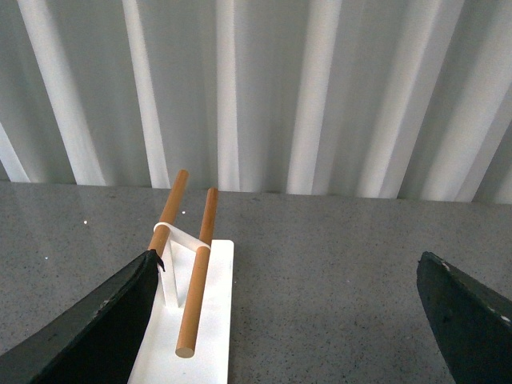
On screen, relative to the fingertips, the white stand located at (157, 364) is lower.
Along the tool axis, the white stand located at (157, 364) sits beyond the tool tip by 125 mm.
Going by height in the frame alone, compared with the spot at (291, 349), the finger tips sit higher.
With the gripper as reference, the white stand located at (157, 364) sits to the left.
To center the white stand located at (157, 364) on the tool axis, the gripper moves 113 mm left and 253 mm down.
